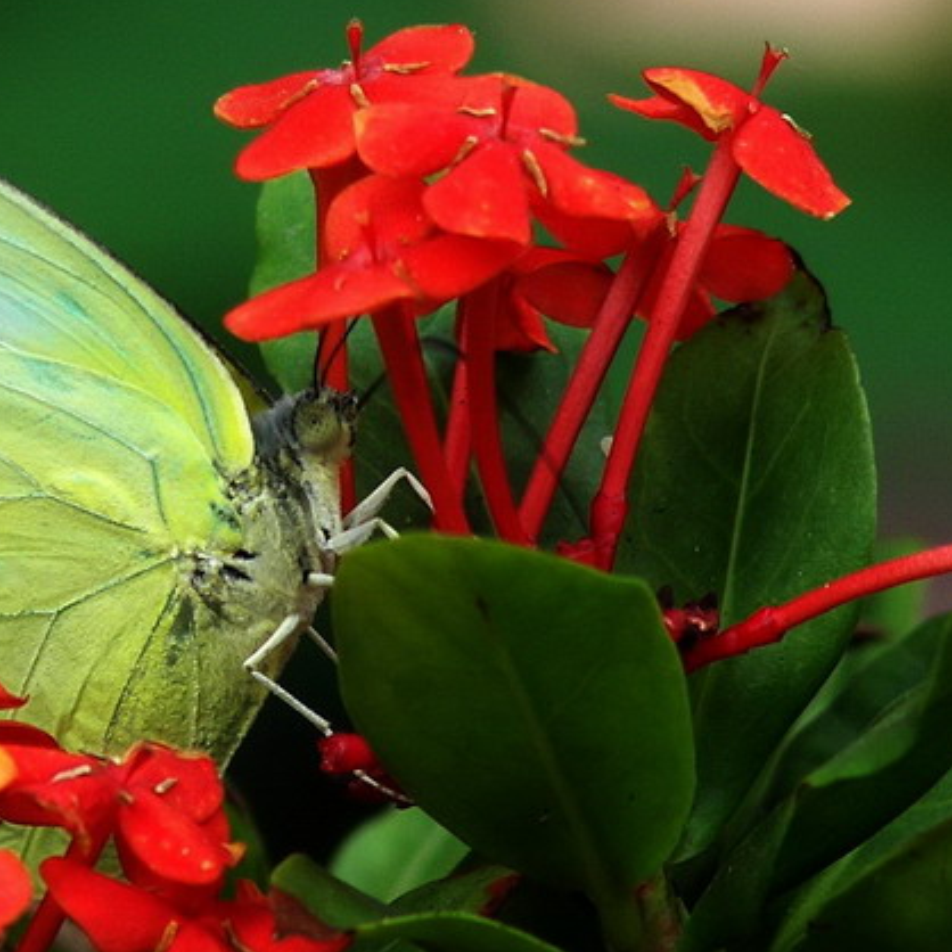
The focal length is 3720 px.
The z-distance from the camera to the red flower stem located at 923,572 is 8.1 inches.
The depth of the green leaf located at 754,518 is 8.5 inches.
